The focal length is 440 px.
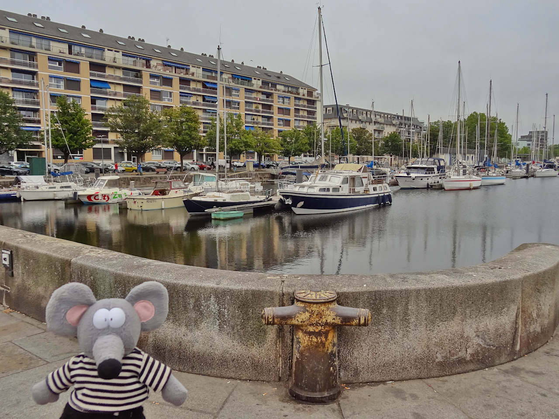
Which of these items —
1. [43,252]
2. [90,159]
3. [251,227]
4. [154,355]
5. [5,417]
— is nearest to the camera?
[5,417]

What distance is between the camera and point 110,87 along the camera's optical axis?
212 feet

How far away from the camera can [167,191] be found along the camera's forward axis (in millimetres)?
32188

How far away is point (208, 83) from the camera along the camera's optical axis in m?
78.4

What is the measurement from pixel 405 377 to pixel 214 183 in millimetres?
31483

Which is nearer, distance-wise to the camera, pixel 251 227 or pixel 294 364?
pixel 294 364

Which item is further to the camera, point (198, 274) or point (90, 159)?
point (90, 159)

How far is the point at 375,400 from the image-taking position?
362 centimetres

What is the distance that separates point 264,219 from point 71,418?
81.5ft

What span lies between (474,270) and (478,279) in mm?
329

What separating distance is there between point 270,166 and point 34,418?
2791 inches

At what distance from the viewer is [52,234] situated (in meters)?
21.7

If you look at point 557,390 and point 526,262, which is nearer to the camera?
point 557,390

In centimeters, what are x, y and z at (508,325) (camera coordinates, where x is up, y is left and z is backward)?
(-111, -220, -424)

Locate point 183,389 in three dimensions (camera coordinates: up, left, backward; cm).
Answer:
(-102, 54, -250)

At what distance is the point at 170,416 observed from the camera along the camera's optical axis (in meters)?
3.39

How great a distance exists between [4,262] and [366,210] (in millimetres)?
27090

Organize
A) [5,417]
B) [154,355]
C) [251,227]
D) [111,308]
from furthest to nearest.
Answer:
[251,227], [154,355], [5,417], [111,308]

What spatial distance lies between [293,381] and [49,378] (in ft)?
6.41

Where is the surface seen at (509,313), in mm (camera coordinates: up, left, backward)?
(-990, -2199, -4223)

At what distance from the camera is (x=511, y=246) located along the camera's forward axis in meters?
18.9

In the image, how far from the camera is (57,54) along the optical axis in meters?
59.0

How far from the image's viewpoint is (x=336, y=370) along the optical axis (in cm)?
371
